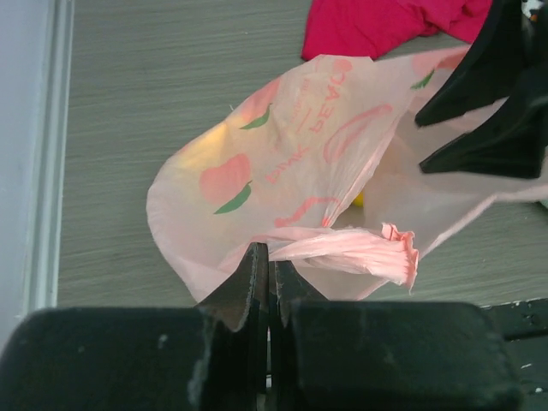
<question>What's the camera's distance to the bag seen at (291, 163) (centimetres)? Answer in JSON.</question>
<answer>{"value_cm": 35.8}</answer>
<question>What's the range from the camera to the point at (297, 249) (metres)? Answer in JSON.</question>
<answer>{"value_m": 0.135}</answer>
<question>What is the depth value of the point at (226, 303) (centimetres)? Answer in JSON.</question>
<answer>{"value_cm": 8.0}</answer>
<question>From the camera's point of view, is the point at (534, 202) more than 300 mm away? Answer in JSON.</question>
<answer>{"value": true}</answer>
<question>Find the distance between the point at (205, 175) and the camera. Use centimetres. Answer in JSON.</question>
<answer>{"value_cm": 39.2}</answer>
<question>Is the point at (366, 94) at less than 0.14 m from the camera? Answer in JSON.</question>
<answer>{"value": false}</answer>
